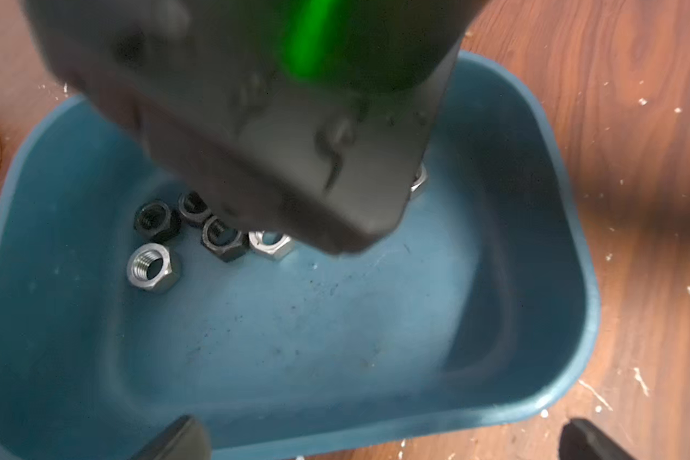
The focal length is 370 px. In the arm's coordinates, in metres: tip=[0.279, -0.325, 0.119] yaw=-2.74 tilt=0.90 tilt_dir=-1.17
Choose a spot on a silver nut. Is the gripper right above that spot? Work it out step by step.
Silver nut: pixel (154, 280)
Going straight down, the gripper lands at: (378, 418)
Offset right in the picture ≈ -0.123 m
Offset up in the picture ≈ 0.061 m
Picture right, in the arm's axes = (cos(yaw), sin(yaw)) = (cos(-2.74), sin(-2.74)) = (-0.920, -0.391)
Picture up, in the arm's axes = (-sin(yaw), cos(yaw)) = (0.391, -0.920)
Move = offset right · picture right + offset up · picture up = -0.123 · (-0.920, -0.391) + 0.061 · (0.391, -0.920) = (0.137, -0.008) m
New position = tip + move = (0.279, -0.325) + (0.137, -0.008) = (0.416, -0.333) m
Length of the move = √(0.137² + (-0.008)²) = 0.137 m
Lined up (within 0.02 m)? 0.137 ≥ 0.02, so no
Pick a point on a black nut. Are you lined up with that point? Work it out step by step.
Black nut: pixel (157, 223)
Going straight down, the gripper lands at: (378, 418)
Offset right in the picture ≈ -0.132 m
Offset up in the picture ≈ 0.094 m
Picture right, in the arm's axes = (cos(yaw), sin(yaw)) = (cos(-2.74), sin(-2.74)) = (-0.920, -0.391)
Picture up, in the arm's axes = (-sin(yaw), cos(yaw)) = (0.391, -0.920)
Move = offset right · picture right + offset up · picture up = -0.132 · (-0.920, -0.391) + 0.094 · (0.391, -0.920) = (0.158, -0.035) m
New position = tip + move = (0.279, -0.325) + (0.158, -0.035) = (0.437, -0.360) m
Length of the move = √(0.158² + (-0.035)²) = 0.162 m
Lined up (within 0.02 m)? 0.162 ≥ 0.02, so no
